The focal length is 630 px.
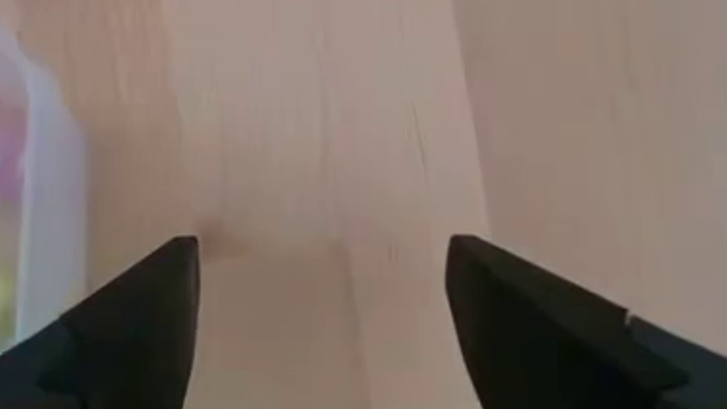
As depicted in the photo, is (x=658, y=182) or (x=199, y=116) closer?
(x=199, y=116)

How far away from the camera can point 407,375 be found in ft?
0.659

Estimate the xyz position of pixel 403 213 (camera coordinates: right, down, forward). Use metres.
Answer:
(0.012, 0.002, 0.201)

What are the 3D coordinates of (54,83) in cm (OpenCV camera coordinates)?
(-9.9, -3.8, 18.5)

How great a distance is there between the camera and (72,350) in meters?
0.064

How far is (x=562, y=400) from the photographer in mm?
80

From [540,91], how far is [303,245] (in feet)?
0.299

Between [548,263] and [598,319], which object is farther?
[548,263]

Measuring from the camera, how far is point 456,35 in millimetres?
203

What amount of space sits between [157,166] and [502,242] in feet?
0.368

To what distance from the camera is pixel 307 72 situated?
19.7cm

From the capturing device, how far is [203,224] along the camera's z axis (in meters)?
0.192

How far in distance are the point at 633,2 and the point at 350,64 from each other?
96 mm

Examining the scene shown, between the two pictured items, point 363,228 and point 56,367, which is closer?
point 56,367

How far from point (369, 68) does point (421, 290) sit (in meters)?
0.072

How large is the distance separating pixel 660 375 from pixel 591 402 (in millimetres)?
10

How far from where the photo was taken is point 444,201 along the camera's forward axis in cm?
20.3

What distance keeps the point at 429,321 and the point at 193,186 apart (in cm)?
8.5

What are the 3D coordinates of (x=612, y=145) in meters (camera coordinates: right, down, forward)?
(0.079, -0.019, 0.210)

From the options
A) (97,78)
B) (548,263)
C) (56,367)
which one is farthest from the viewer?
(548,263)

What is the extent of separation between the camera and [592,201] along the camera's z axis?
0.686ft

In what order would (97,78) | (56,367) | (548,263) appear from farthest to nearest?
1. (548,263)
2. (97,78)
3. (56,367)

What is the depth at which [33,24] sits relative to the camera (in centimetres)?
18.4
